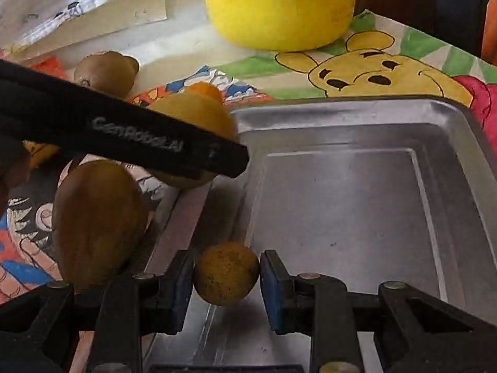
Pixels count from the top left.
Vertical direction of the bright yellow bowl seen at x=283, y=11 from the small speckled fruit seen at x=226, y=271 in the frame: up
Which way the tray seen at x=361, y=192 moves to reach the small speckled fruit seen at x=226, y=271, left or right in the image: left.
Which way the bright yellow bowl seen at x=283, y=11 moves to reach the tray seen at x=361, y=192, left or right in the image: right.
the depth move for the small speckled fruit seen at x=226, y=271 to reach the tray seen at x=361, y=192, relative to the camera, is farther
Pushing the tray seen at x=361, y=192 to the bright yellow bowl seen at x=283, y=11 moves it, in depth from the camera, farther
Sliding the tray seen at x=361, y=192 over to the bright yellow bowl seen at x=283, y=11 would move it in the image in this vertical direction: up.
